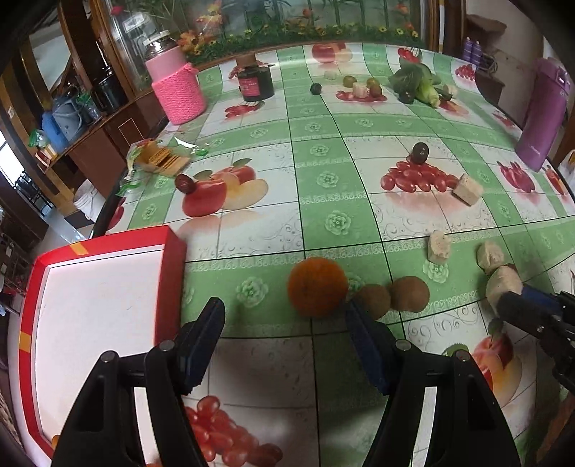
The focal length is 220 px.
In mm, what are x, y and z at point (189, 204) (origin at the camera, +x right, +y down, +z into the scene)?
(-95, -38, 204)

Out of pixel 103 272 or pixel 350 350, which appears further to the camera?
pixel 103 272

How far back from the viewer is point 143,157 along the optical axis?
0.765ft

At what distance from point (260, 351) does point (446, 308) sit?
12.7 cm

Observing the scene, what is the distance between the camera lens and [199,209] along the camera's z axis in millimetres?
197

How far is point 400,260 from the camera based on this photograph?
142mm

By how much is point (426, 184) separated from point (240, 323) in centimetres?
19.7

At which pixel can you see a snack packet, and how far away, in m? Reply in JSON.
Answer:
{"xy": [161, 158], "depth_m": 0.241}

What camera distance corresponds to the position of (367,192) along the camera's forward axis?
17.6 cm

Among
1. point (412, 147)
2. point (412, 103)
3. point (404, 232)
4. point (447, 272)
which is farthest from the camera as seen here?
point (412, 103)

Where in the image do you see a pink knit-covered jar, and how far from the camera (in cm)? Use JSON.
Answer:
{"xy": [178, 89], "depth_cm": 27.0}

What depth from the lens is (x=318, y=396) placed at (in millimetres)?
104

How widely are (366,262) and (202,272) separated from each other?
0.121m

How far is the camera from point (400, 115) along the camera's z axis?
0.247 meters

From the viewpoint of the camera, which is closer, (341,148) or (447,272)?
(447,272)

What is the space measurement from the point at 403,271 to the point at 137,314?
20.1 cm

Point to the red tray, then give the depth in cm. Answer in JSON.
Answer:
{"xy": [168, 272], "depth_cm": 13.8}

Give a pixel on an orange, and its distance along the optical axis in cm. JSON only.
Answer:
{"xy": [318, 285], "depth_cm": 11.4}

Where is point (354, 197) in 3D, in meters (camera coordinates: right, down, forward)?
(0.057, -0.038, 0.176)

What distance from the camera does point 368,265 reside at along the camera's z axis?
0.144 m

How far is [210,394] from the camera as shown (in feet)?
0.365
